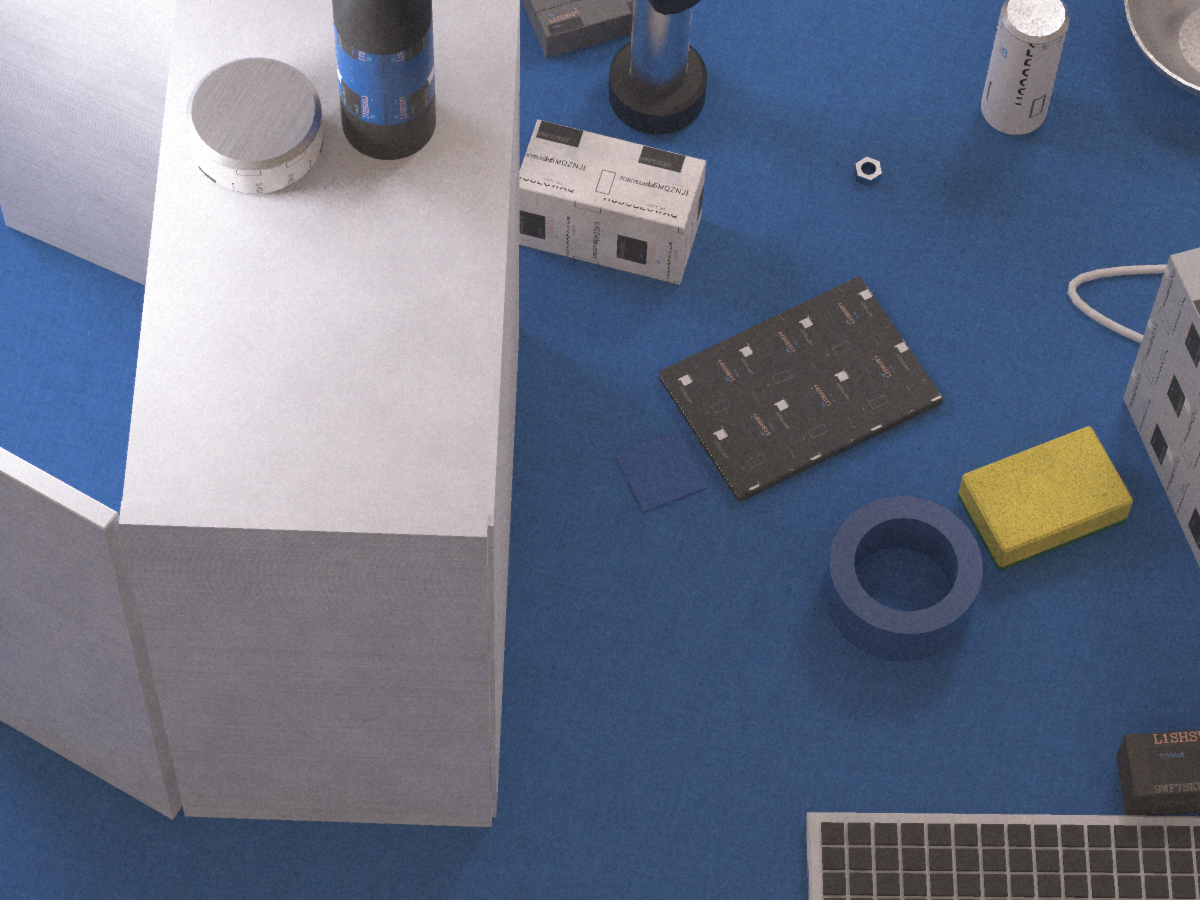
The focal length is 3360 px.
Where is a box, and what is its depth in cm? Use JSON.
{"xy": [609, 201], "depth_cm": 255.6}
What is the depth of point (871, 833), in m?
2.390
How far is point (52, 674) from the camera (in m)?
2.274
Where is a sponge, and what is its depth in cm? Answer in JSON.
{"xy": [1044, 498], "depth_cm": 249.8}
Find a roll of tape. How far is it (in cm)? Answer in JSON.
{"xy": [921, 536], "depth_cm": 249.1}
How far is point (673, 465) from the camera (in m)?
2.540
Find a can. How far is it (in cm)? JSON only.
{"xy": [254, 125], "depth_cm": 209.1}
